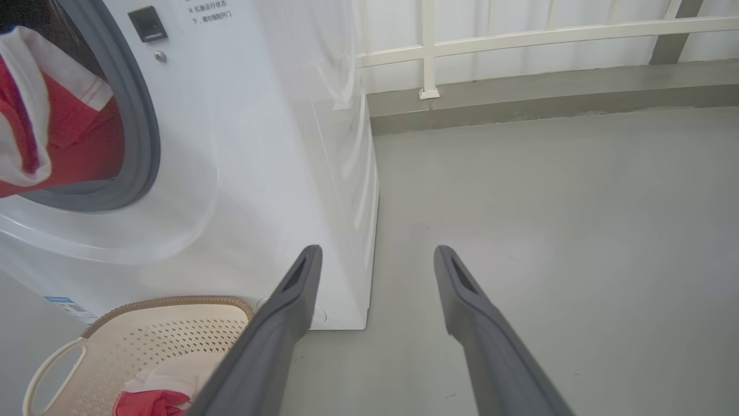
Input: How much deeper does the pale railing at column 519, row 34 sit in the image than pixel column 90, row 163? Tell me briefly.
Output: About 25.3 inches further away.
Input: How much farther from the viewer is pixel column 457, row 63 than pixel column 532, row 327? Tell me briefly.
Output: Around 26.2 inches deeper.
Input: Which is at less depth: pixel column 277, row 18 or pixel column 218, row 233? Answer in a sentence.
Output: Pixel column 277, row 18 is nearer.
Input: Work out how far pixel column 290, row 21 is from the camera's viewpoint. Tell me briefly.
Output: Somewhere near 9.2 inches.
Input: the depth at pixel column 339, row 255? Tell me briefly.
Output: Roughly 14.0 inches from the viewpoint.
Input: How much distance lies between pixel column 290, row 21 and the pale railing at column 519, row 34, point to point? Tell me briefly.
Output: Around 41.8 inches.
